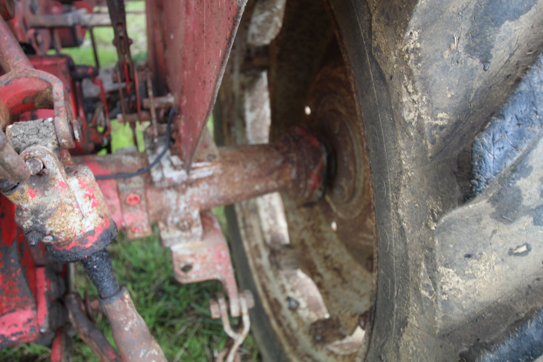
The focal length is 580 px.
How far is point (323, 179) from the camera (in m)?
1.256
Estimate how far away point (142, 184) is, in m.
1.135
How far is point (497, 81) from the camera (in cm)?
73.7
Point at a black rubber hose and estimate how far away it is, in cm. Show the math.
Location: (153, 162)
Edges: (96, 178), (176, 111)
Size in pixels = √((176 − 96)² + (178 − 111)²) = 104 px
Actual size ≈ 20.4 cm
Depth = focal length × actual size ÷ size in pixels = 580 × 20.4 ÷ 104 = 113.8 cm
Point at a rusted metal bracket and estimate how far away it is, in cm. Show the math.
Location: (207, 261)
Edges: (201, 216), (237, 316)
Size in pixels = √((237 − 201)² + (316 − 216)²) = 106 px
Actual size ≈ 22.6 cm
Depth = focal length × actual size ÷ size in pixels = 580 × 22.6 ÷ 106 = 123.7 cm
